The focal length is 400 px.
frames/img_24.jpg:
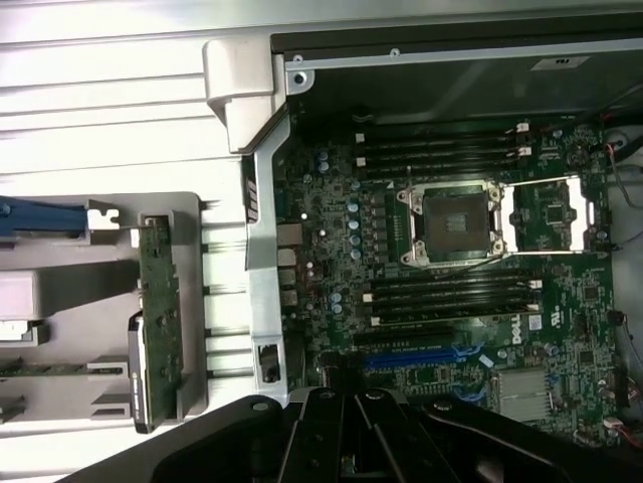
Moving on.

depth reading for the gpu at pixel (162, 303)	0.315 meters.
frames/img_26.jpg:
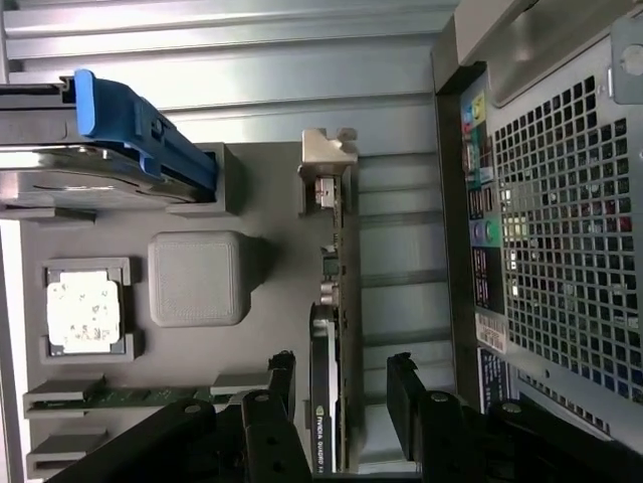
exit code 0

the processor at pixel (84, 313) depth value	0.239 meters.
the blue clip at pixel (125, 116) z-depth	0.107 meters.
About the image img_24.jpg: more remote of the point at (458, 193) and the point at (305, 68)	The point at (458, 193).
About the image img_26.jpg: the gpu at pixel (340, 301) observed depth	0.182 meters.
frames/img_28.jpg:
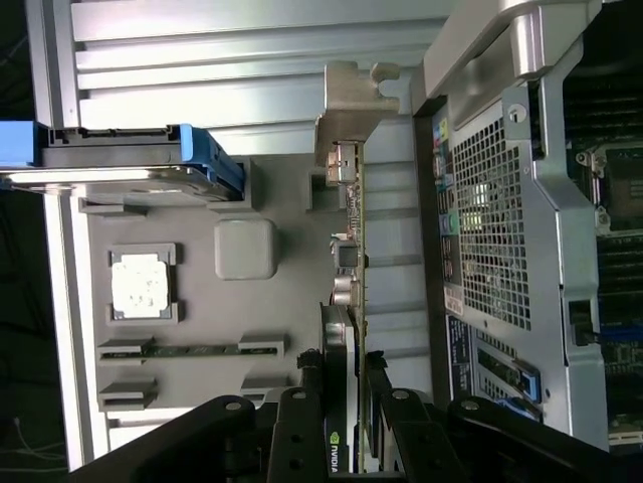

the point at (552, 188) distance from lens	0.177 meters.
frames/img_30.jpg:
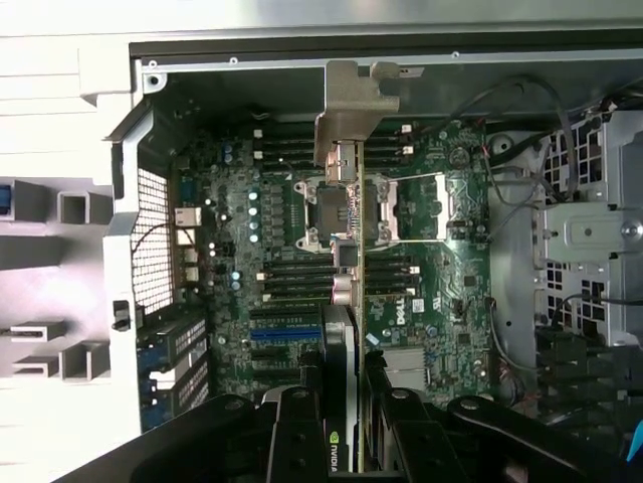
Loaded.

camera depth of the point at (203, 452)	0.088 meters.
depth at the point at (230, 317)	0.394 meters.
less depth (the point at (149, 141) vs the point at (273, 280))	The point at (149, 141).
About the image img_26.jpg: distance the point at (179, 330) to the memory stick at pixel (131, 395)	0.048 meters.
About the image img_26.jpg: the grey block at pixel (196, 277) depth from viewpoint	0.117 meters.
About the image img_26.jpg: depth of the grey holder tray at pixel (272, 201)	0.259 meters.
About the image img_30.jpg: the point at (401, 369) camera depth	0.394 meters.
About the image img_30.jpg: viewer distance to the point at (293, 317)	0.393 meters.
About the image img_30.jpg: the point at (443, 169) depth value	0.395 meters.
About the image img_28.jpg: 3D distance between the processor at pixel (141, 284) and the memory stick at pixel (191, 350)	0.066 meters.
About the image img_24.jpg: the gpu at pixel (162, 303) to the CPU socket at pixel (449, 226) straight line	0.252 meters.
